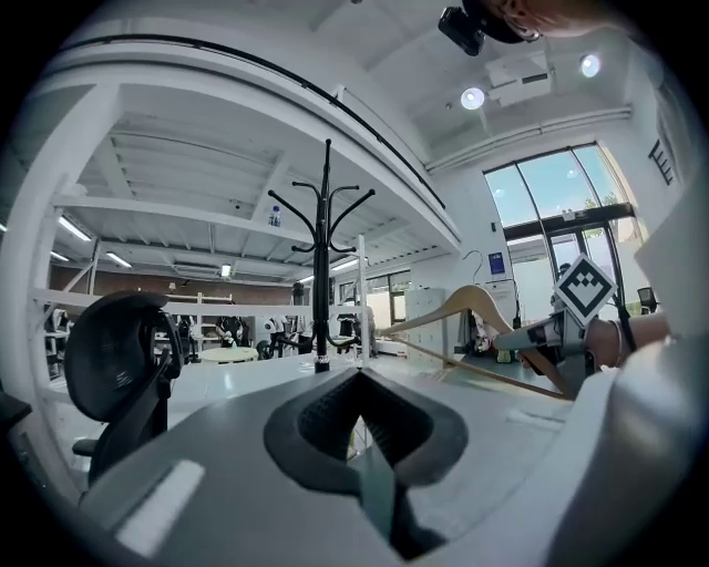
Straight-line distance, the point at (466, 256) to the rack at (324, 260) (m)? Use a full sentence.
In the real scene, the point at (466, 256) and the rack at (324, 260) are separated by 3.914 m, point to point.

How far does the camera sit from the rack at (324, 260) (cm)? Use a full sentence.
The rack at (324, 260) is at a depth of 53.8 cm.

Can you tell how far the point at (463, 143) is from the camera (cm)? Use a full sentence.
Relative to the camera, the point at (463, 143) sits at a depth of 302.4 cm.

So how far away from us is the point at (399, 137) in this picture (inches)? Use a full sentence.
From the lens, the point at (399, 137) is about 118.1 in away.

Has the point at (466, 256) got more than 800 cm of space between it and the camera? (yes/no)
no

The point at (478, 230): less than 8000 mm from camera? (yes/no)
yes

